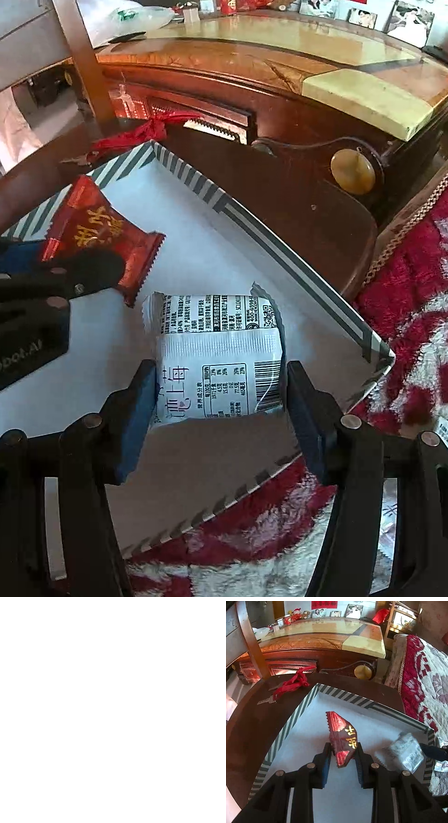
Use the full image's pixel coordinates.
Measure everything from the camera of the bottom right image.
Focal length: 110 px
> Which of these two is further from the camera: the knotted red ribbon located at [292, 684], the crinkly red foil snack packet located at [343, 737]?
The knotted red ribbon is deeper.
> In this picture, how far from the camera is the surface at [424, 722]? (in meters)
0.184 meters.
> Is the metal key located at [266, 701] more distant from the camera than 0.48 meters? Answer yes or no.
no
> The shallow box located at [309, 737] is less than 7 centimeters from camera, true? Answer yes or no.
no
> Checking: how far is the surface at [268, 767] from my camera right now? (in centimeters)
10.9 centimeters, roughly.
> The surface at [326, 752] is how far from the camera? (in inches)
Its depth is about 3.8 inches.
